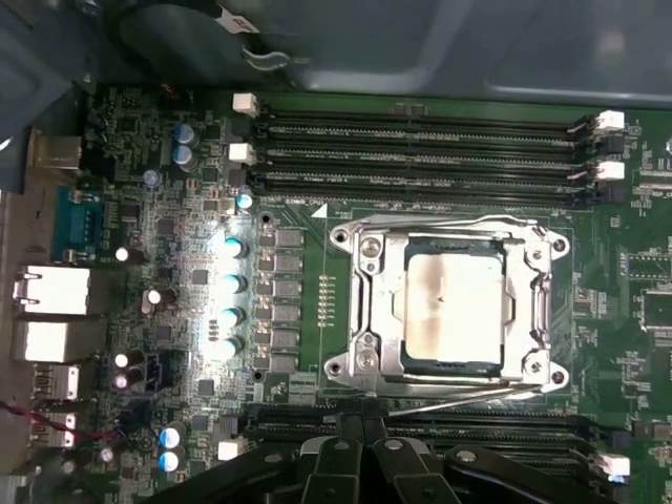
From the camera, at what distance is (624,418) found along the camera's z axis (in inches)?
6.98

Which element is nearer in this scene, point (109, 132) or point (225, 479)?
point (225, 479)

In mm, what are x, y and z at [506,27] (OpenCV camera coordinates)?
(57, -77, 138)

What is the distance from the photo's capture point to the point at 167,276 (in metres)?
0.178

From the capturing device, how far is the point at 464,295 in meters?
0.172

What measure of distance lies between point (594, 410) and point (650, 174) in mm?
107

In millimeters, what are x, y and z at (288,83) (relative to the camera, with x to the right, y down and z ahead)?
(-21, -77, 183)

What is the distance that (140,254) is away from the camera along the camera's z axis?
0.175 m

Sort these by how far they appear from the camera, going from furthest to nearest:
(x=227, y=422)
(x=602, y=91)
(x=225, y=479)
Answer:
(x=602, y=91) > (x=227, y=422) > (x=225, y=479)

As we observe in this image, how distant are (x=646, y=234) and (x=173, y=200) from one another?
0.209 m

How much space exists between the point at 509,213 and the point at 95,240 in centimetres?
17.9

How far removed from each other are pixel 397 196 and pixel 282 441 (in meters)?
0.112

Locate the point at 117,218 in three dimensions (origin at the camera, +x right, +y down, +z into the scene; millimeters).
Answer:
(-95, -17, 180)

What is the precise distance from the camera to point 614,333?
18.0cm

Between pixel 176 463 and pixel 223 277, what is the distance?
7.7 centimetres

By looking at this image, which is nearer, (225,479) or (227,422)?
(225,479)

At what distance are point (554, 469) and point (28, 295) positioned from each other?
217mm

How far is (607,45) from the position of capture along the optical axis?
14.5 centimetres

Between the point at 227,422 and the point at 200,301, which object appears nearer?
the point at 227,422

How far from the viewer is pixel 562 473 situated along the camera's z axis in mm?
171

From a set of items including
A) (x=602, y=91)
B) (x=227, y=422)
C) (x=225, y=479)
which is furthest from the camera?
(x=602, y=91)

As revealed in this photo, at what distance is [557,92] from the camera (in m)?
0.179

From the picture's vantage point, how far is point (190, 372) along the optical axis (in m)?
0.176
